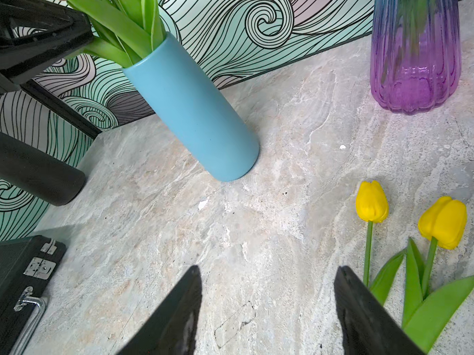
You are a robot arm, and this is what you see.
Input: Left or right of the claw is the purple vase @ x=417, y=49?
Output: right
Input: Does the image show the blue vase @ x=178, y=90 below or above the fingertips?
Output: above
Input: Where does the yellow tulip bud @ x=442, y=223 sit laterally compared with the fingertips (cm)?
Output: 16.7 centimeters to the right
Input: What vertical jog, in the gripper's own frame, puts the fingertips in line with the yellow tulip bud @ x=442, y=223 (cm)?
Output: 6.9 centimeters down
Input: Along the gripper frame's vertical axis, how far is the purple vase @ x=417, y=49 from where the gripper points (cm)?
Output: 6.5 centimeters up
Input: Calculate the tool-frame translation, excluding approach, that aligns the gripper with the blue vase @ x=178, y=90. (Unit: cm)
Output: 11.0 centimeters to the left, 2.2 centimeters up
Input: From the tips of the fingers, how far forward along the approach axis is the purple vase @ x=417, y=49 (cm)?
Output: 22.2 centimeters
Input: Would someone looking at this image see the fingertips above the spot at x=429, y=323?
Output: yes
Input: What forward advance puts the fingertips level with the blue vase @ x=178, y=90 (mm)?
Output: 221 millimeters
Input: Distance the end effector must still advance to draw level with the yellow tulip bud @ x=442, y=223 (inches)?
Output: 4.1 inches
